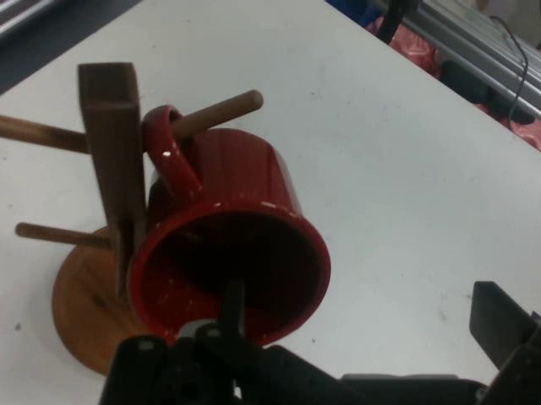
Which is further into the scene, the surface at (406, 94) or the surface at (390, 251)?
the surface at (406, 94)
